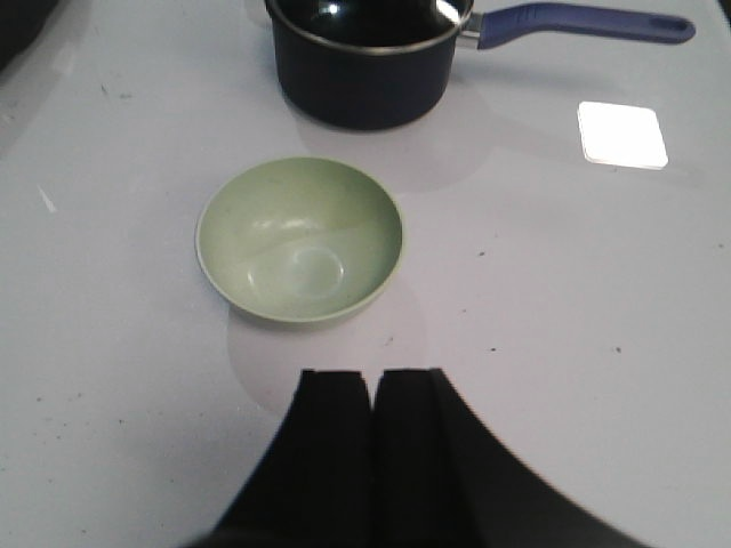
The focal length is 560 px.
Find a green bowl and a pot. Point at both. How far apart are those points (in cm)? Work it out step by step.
Green bowl: pixel (300, 236), depth ≈ 43.4 cm
Pot: pixel (361, 63), depth ≈ 43.3 cm
Offset across the image ≈ 14.1 cm
Depth offset = 43.4 - 43.3 = 0.1 cm
Distance = √(offset across the image² + depth offset²) = √(14.1² + 0.1²) = 14.1 cm
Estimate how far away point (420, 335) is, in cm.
39.2
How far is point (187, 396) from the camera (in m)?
0.357
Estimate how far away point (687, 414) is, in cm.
37.2
